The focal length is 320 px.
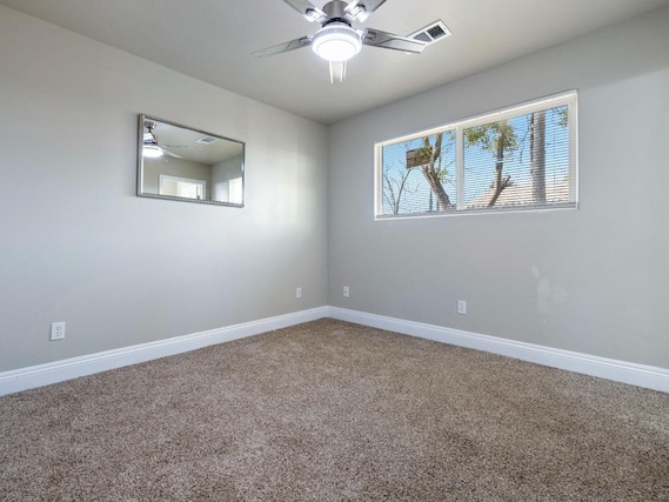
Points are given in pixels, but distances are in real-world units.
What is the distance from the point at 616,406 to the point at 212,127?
381cm

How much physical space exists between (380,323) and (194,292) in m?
2.08

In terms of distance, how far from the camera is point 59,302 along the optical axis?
2217 millimetres

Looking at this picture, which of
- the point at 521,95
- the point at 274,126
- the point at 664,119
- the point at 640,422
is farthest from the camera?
the point at 274,126

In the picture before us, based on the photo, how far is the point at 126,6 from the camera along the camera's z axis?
2.03 m

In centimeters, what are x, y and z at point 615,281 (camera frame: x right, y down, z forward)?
(204, 22, 237)

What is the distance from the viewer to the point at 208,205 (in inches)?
121

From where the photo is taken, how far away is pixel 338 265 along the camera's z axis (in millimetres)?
4204

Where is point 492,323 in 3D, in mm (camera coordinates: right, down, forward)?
(1428, 663, 2930)

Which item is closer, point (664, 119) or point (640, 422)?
point (640, 422)

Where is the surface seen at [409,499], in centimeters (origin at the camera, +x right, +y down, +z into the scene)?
(28, 95, 122)

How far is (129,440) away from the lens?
154 cm

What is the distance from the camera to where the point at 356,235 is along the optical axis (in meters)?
3.98

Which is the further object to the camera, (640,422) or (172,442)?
(640,422)

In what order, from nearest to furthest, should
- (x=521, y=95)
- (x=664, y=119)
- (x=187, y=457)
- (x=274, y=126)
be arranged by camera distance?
(x=187, y=457) → (x=664, y=119) → (x=521, y=95) → (x=274, y=126)

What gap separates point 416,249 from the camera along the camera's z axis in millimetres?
3432

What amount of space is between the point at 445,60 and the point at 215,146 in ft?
7.32

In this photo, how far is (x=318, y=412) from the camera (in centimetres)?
185

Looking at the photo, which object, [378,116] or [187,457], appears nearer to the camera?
[187,457]

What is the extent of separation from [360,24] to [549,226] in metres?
2.15

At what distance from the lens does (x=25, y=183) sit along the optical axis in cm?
209

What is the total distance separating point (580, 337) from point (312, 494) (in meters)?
2.37

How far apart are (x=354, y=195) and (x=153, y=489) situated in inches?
133
